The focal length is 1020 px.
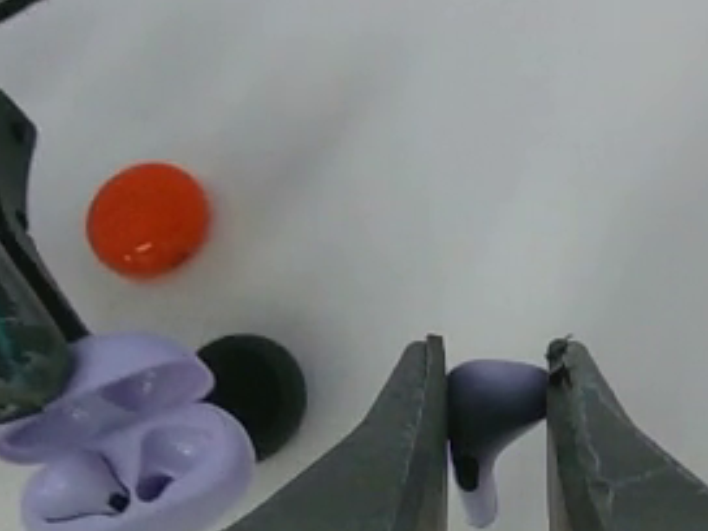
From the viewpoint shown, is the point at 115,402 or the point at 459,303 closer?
the point at 115,402

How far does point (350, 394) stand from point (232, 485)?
154mm

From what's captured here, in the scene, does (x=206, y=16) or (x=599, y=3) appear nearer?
(x=599, y=3)

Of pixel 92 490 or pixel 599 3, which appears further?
pixel 599 3

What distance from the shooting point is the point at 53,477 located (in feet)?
0.742

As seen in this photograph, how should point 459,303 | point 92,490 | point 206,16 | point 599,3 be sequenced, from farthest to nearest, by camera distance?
point 206,16 → point 599,3 → point 459,303 → point 92,490

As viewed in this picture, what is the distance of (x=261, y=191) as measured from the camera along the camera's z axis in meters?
0.431

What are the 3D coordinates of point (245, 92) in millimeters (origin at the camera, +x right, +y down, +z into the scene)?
(-46, -76, 457)

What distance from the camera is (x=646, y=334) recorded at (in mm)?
360

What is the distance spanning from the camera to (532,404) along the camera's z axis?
0.455 feet

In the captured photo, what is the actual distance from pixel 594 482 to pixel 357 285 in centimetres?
31.0

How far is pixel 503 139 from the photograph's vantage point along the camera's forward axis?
1.354 ft

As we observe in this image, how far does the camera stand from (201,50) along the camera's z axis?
0.474m

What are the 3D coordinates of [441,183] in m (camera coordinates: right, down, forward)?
(0.036, -0.033, 0.411)

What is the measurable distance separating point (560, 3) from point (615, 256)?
5.00 inches

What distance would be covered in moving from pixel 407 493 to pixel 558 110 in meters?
0.341

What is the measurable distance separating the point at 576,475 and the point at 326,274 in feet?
1.032

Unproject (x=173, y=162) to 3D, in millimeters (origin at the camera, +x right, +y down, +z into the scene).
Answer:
(-75, -44, 449)

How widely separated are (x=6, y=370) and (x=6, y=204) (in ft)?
0.234

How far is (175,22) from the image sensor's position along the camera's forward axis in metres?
0.487

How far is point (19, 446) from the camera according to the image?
0.226 m

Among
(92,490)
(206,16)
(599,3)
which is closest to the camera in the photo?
(92,490)

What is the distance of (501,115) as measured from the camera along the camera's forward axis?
0.418 meters
